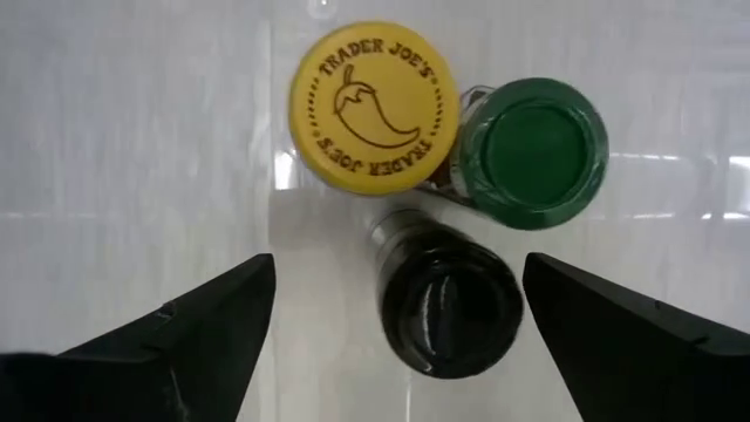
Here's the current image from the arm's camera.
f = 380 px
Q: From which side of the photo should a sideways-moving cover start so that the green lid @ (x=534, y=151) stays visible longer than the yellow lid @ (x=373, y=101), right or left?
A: Left.
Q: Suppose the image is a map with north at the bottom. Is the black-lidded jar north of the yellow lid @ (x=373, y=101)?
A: Yes.
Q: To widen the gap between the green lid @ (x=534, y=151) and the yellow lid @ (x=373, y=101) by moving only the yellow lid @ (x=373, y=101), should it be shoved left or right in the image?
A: Left.
